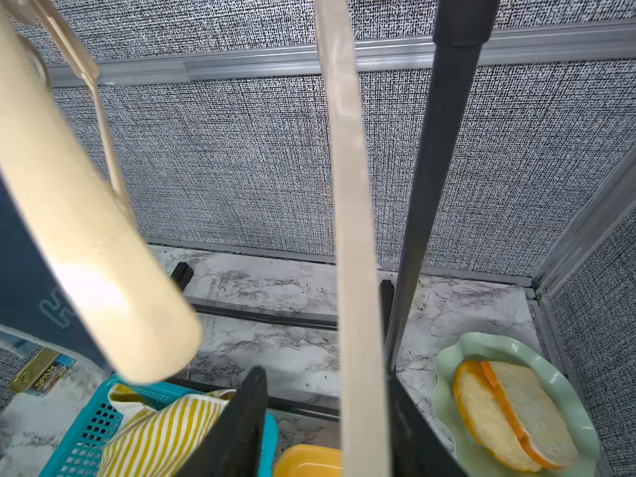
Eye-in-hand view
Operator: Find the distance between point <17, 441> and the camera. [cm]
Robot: 55.4 cm.
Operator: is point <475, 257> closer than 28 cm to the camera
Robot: Nope.
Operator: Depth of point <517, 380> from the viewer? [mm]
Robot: 425 mm.
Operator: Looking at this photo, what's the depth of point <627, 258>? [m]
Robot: 0.425 m.
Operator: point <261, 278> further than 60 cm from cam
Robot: Yep.
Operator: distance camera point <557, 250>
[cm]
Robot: 50.2 cm.
